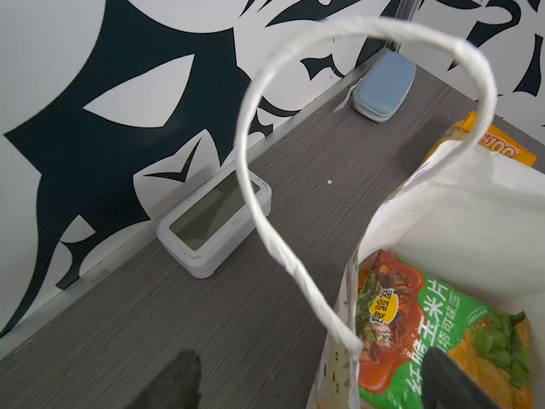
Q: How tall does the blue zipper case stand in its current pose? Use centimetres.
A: I'd say 4.1 cm.
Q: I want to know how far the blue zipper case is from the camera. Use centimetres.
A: Depth: 54.0 cm.
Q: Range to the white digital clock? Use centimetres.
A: 33.9 cm or so.
